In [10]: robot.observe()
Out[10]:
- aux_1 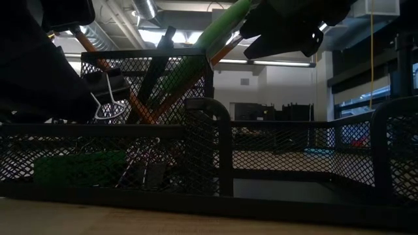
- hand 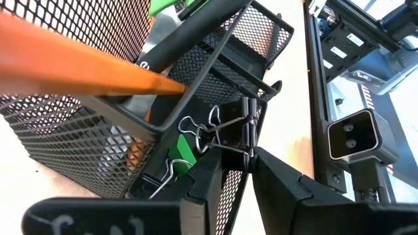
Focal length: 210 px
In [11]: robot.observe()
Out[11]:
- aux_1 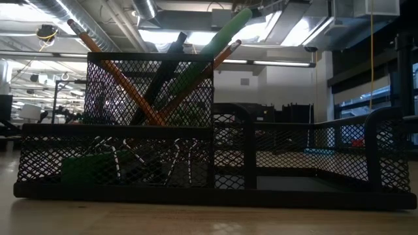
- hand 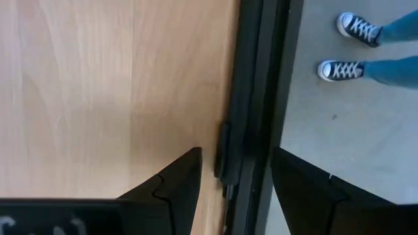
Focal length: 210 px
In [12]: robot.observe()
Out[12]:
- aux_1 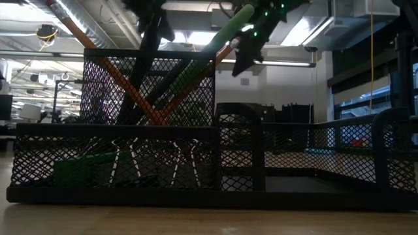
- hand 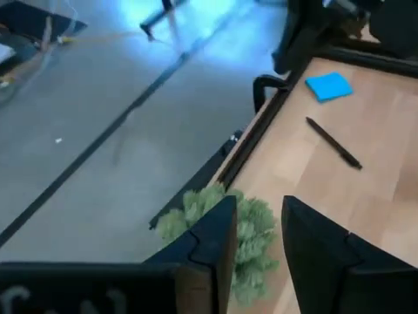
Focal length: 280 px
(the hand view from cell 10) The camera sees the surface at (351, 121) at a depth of 20.3 cm.
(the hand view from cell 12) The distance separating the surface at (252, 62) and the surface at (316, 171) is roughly 166.4 cm.
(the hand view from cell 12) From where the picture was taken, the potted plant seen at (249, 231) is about 29.3 cm away.
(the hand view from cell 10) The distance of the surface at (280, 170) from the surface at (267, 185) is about 0.9 cm.
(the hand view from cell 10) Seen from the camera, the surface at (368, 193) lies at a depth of 17.2 cm.
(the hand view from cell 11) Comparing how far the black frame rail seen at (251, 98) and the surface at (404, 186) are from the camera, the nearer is the black frame rail seen at (251, 98).
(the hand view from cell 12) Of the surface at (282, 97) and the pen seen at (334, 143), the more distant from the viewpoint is the surface at (282, 97).
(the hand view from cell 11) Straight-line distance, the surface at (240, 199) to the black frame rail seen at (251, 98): 5.4 cm.
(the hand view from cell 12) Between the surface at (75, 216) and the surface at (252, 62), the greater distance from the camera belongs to the surface at (252, 62).
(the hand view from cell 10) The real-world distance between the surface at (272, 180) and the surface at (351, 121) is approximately 17.3 cm.
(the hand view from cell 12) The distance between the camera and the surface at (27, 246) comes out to 144.3 cm.
